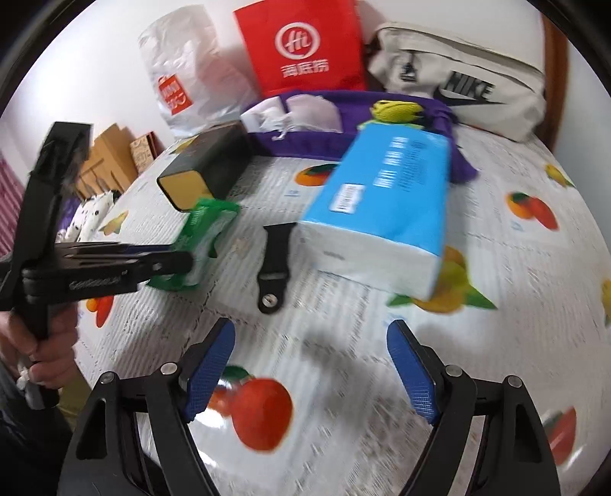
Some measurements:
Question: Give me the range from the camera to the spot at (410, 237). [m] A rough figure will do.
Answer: 0.12

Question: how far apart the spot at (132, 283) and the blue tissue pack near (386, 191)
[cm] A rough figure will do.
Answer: 17

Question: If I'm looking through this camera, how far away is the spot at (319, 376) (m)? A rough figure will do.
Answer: 0.14

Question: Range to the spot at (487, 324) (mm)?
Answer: 130

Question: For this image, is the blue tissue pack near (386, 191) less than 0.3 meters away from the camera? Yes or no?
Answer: yes

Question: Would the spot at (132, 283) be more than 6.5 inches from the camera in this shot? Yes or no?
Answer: no

